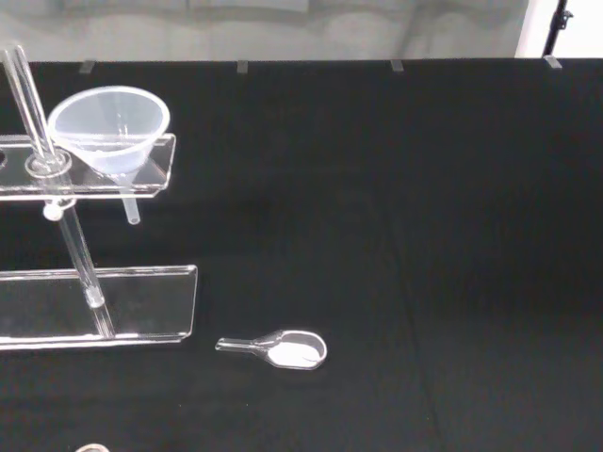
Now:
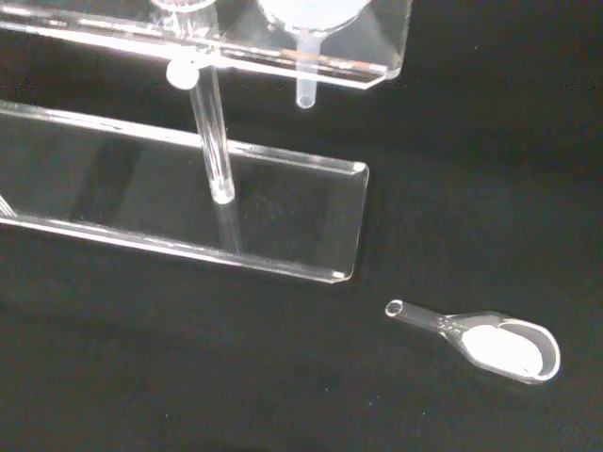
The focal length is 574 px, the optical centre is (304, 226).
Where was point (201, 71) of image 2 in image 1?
[66, 211]
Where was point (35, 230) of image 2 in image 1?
out of view
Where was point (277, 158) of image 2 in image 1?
[134, 274]
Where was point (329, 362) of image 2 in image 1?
[181, 388]
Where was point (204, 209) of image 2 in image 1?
[83, 313]
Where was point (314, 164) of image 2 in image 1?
[160, 272]
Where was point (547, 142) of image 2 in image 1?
[312, 233]
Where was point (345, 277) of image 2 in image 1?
[186, 334]
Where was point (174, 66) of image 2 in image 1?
[47, 206]
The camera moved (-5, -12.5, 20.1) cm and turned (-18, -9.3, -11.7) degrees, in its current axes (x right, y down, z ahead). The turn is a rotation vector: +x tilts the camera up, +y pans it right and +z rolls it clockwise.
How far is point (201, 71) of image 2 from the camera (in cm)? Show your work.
Match in image 1: (66, 211)
Lens distortion: small
Without the rotation = (66, 211) rotated by (18, 9.3, 11.7) degrees = (183, -11)
Parallax in y = -11 − 71 = -82 px
Pixels from centre = -11 − 226 = -237 px
Depth = (focal length × move down − pixels from centre × move ahead) ÷ parallax = (574 × (-12.5) − (-237) × 20.1) ÷ (-82) = (-7175 − (-4763.7)) ÷ (-82) = -2411.3 ÷ (-82) = 29.4 cm
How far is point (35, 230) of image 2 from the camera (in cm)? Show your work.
Match in image 1: out of view, so can't triangulate
Depth by eye ≈ 39.7 cm
